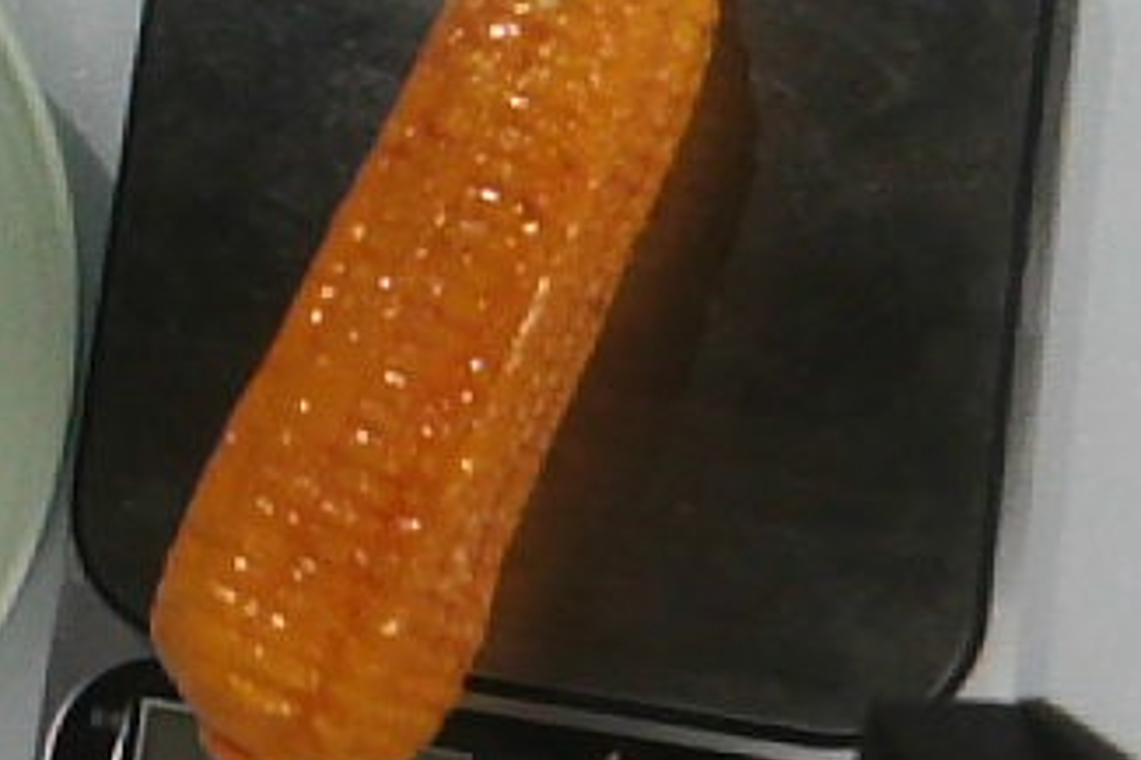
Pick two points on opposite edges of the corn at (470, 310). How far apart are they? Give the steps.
Real span ≈ 3.9 cm
Edge pixels: (320, 250), (587, 357)
Span in pixels = sqrt((587 - 320)^2 + (357 - 250)^2) = 288 px
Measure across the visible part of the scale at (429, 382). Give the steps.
Real span ≈ 13.5 cm
Edge pixels: (98, 332), (1001, 470)
Span in pixels = sqrt((1001 - 98)^2 + (470 - 332)^2) = 913 px
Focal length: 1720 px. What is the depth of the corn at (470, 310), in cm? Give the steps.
Depth = focal length * real span / span in pixels = 1720 * 3.9 / 288 = 23.3 cm
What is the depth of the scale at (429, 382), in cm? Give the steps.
Depth = focal length * real span / span in pixels = 1720 * 13.5 / 913 = 25.4 cm
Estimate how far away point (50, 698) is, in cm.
28.1
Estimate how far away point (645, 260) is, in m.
0.253
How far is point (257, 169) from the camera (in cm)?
26.7
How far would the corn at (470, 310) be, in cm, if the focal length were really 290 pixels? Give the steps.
Depth = focal length * real span / span in pixels = 290 * 3.9 / 288 = 3.9 cm
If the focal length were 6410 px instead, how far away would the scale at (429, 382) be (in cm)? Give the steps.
Depth = focal length * real span / span in pixels = 6410 * 13.5 / 913 = 94.8 cm
